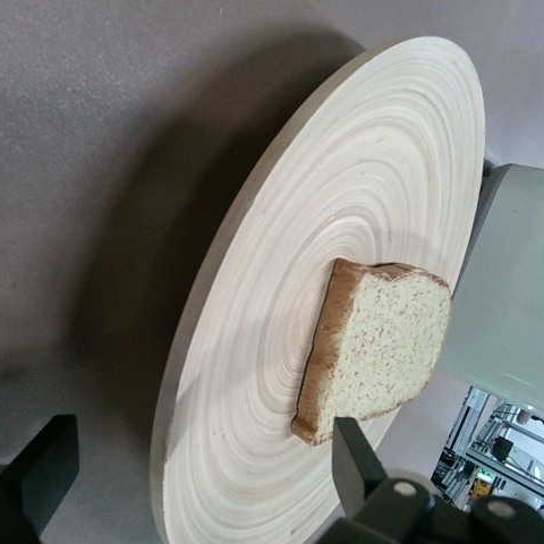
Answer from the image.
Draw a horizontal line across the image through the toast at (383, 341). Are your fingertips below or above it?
The fingertips appear below the toast at (383, 341) in the image.
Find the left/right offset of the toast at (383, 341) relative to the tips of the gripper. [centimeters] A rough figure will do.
11 cm to the right, roughly.
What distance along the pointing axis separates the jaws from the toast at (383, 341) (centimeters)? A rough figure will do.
Roughly 12 cm.
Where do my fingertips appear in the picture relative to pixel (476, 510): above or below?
The fingertips appear above pixel (476, 510) in the picture.
